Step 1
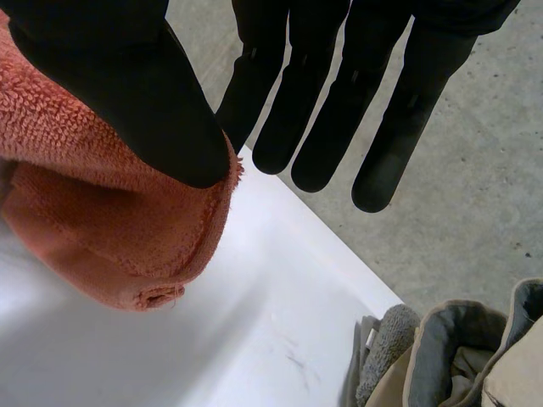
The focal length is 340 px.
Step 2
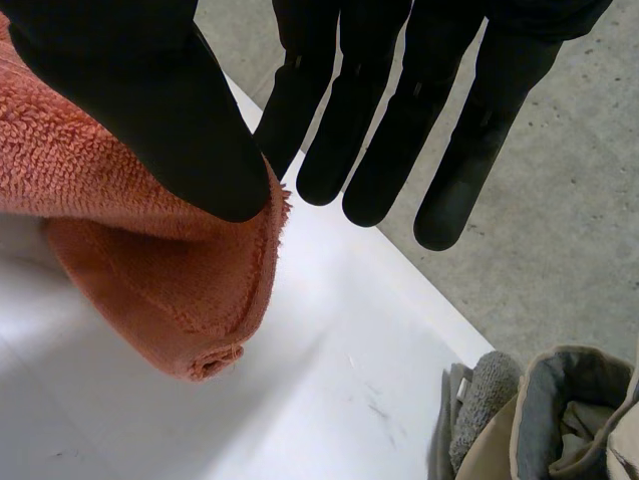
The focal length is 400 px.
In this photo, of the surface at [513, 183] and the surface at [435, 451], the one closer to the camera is the surface at [435, 451].
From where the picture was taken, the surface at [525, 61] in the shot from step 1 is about 505 mm away.
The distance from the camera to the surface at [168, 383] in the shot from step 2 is 174 mm.
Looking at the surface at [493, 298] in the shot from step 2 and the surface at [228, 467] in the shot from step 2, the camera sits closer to the surface at [228, 467] in the shot from step 2.
